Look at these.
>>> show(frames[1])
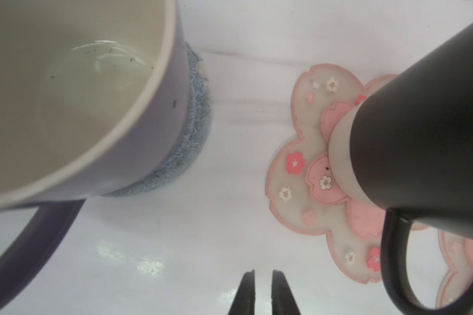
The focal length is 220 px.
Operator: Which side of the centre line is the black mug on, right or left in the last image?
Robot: Right.
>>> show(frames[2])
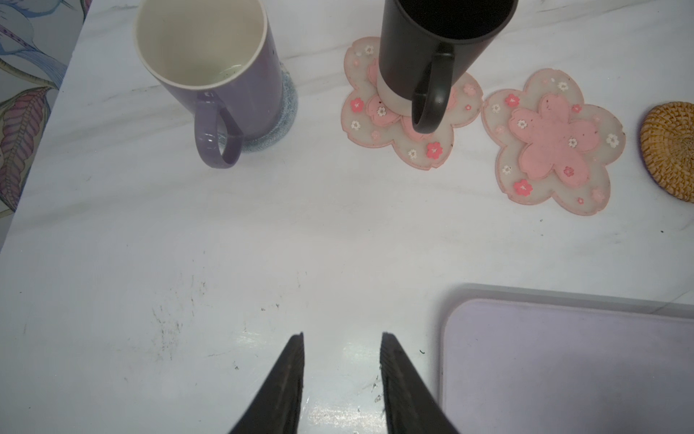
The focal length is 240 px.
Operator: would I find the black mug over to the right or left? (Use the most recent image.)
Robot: Right.
